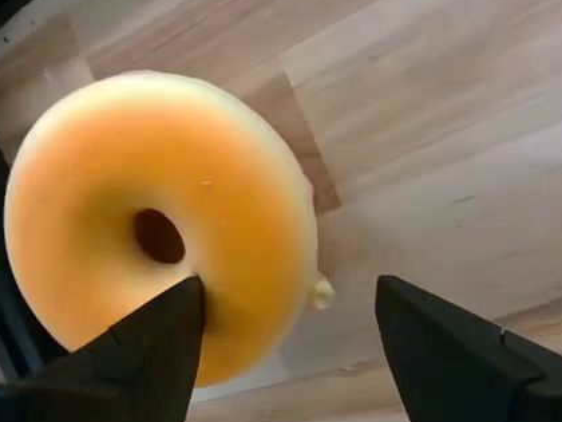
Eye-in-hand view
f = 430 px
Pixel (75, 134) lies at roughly 0.099 m from the camera.
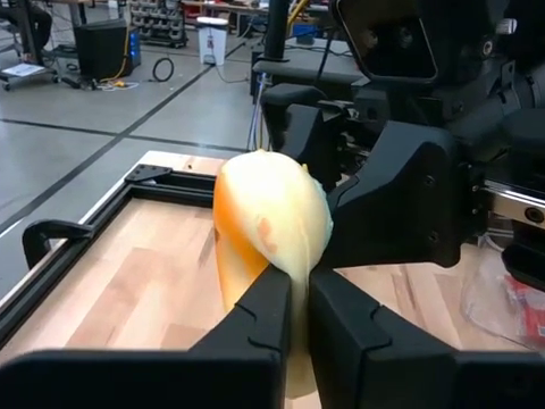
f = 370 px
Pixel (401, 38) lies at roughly 0.158 m from the camera.
